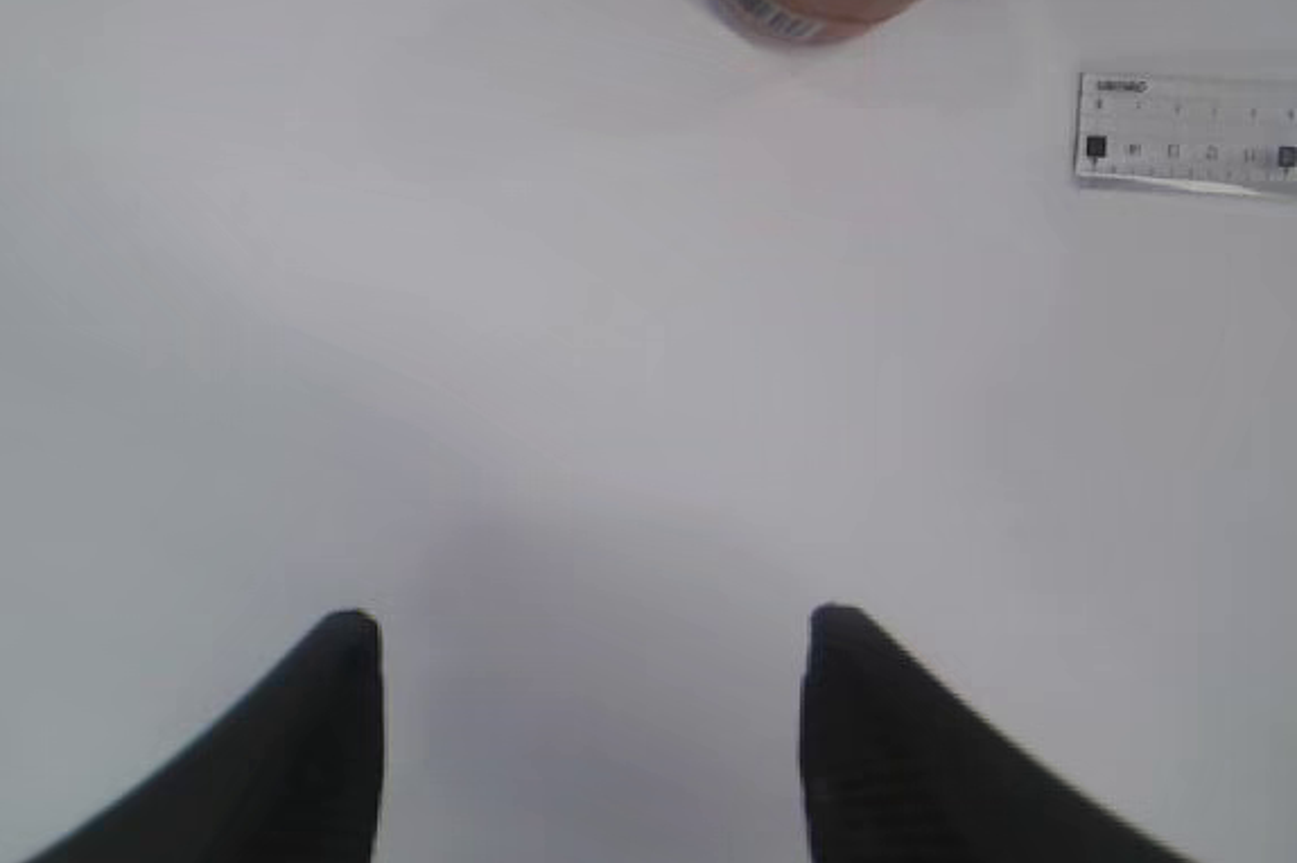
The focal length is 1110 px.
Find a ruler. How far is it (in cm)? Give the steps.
Position in the image: (1185, 134)
Endpoints: (1185, 189), (1191, 77)
Size in the image = sqrt((1191 - 1185)**2 + (189 - 77)**2) = 112 px
Actual size ~ 2.8 cm
Distance = focal length * actual size / size in the image = 1110 * 2.8 / 112 = 27.8 cm
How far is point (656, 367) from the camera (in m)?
0.260
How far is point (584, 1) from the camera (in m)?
0.252
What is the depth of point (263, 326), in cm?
24.5
